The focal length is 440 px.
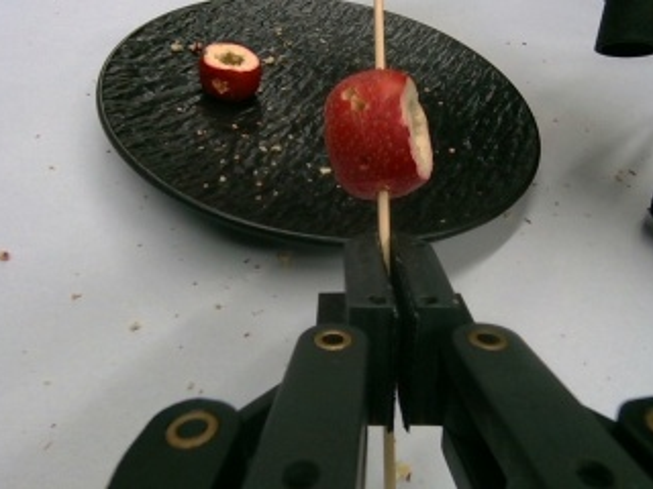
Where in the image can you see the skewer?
[384,219]

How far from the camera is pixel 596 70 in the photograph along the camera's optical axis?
1.065ft

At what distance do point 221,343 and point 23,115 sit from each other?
15.3 cm

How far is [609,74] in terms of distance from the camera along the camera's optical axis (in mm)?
324

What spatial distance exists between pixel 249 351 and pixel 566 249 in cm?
14.5

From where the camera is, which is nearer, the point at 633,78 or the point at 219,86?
the point at 219,86

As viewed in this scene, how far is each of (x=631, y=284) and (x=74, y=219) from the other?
229 mm

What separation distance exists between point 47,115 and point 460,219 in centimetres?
19.2

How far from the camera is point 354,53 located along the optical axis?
266 mm

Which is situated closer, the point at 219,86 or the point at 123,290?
the point at 123,290

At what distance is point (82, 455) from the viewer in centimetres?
12.0

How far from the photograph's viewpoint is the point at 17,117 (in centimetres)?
20.6

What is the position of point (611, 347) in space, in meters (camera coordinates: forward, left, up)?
(0.163, -0.107, -0.039)

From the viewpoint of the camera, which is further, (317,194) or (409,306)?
(317,194)

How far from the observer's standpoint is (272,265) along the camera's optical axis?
16.8 centimetres

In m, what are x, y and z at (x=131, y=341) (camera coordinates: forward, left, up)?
(0.142, 0.062, -0.031)

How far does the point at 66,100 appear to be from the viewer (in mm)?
218

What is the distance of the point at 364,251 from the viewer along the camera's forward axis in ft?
0.321
